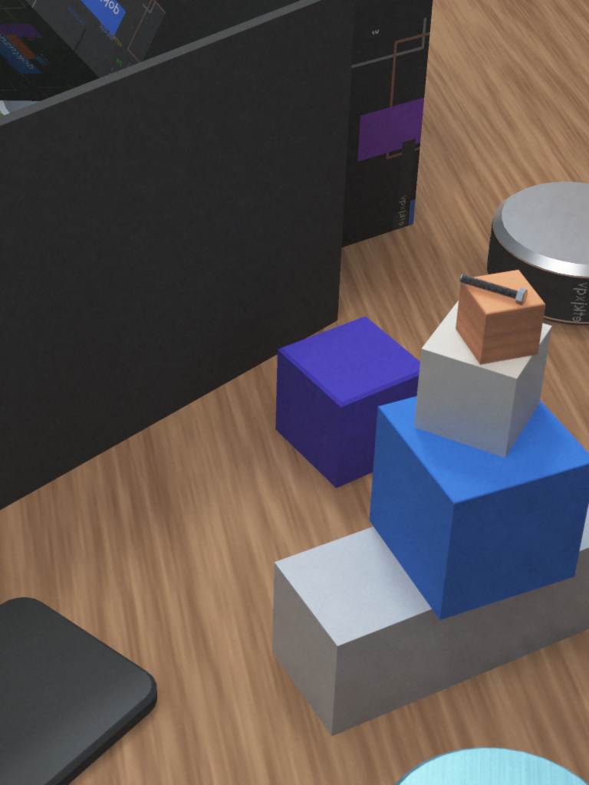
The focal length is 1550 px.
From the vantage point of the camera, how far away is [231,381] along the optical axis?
0.710 meters

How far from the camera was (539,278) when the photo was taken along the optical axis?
2.423ft

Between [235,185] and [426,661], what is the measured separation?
8.59 inches

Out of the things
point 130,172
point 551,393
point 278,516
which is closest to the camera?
point 130,172

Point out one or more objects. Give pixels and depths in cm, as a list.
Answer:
- bolt (496, 288): 49.4 cm

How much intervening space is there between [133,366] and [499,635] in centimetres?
19.6

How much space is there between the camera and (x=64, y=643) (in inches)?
22.42

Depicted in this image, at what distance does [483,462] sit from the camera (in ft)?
1.686

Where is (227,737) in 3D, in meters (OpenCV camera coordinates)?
(-0.024, 0.122, 0.548)

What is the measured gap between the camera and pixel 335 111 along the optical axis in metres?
0.674

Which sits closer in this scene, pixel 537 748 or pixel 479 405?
pixel 479 405

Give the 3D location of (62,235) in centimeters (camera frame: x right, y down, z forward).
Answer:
(-8.8, -6.0, 59.0)

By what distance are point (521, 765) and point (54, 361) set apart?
0.282 m

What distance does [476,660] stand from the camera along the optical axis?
0.568 m

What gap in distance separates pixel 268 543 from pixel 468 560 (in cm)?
12.8

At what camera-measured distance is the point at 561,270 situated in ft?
2.400

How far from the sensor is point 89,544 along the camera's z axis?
2.043ft

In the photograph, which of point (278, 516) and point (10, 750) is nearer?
point (10, 750)
